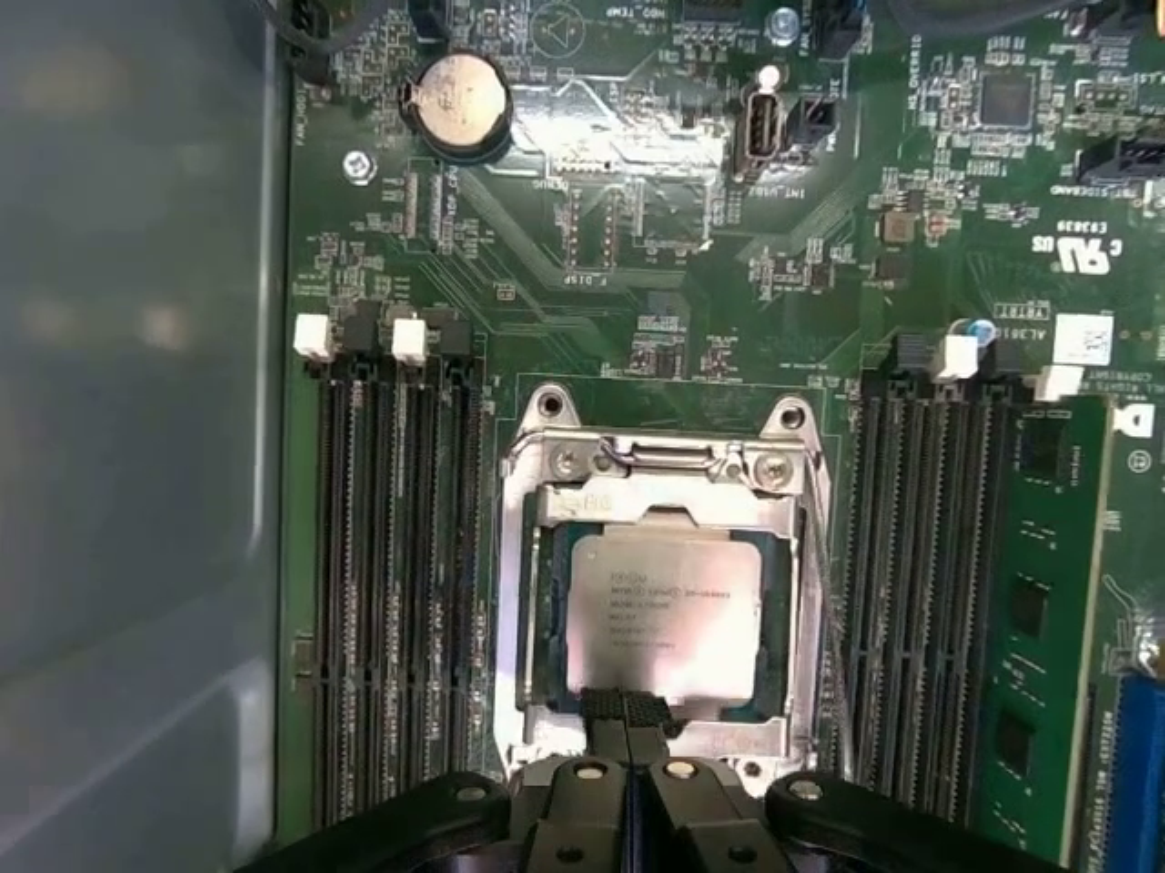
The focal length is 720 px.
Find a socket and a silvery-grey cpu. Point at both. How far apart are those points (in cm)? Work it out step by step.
Socket: at (534, 619), depth ≈ 17.0 cm
Silvery-grey cpu: at (667, 608), depth ≈ 16.4 cm
Difference across the image ≈ 3.1 cm
Depth difference = 17.0 − 16.4 = 0.6 cm
Distance = √(difference across the image² + depth difference²) = √(3.1² + 0.6²) = 3.2 cm
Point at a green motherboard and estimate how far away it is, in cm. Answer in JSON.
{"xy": [638, 239], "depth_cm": 16.7}
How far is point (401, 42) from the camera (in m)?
0.165
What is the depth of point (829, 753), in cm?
17.3
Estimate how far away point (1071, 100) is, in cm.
16.4
